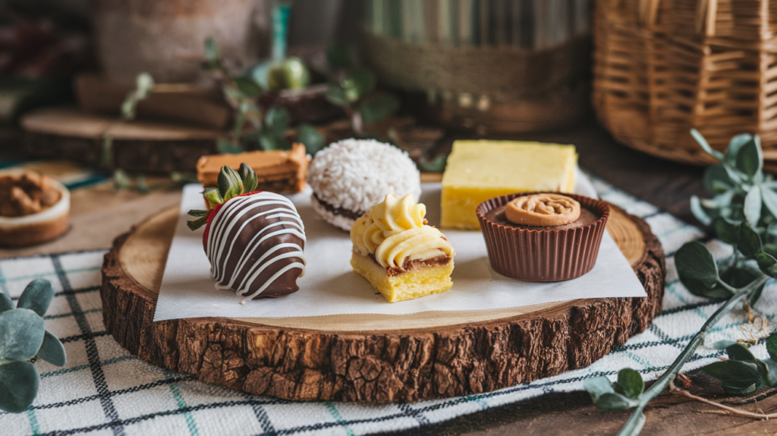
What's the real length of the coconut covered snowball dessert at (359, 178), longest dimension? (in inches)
2.2 in
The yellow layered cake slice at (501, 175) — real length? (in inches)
3.0 in
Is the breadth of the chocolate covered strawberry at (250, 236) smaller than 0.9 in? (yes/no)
no
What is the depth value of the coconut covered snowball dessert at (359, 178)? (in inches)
22.2 in
